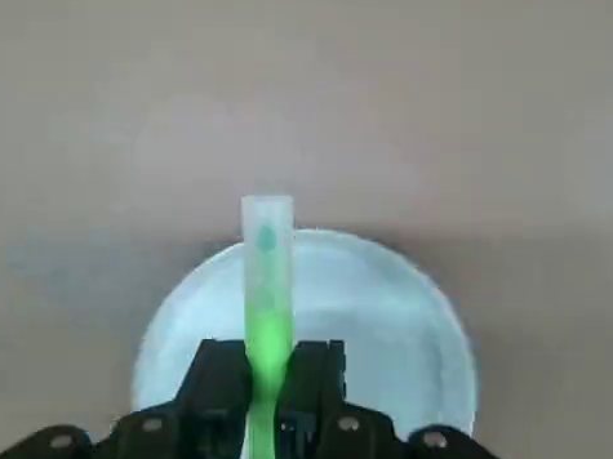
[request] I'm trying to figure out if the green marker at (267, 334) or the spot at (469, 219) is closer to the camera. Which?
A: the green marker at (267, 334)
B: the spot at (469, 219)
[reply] A
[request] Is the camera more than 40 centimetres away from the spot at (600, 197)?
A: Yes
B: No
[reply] B
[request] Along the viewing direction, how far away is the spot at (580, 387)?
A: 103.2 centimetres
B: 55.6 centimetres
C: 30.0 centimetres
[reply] C
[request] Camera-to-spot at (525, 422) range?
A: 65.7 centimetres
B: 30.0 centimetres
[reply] B
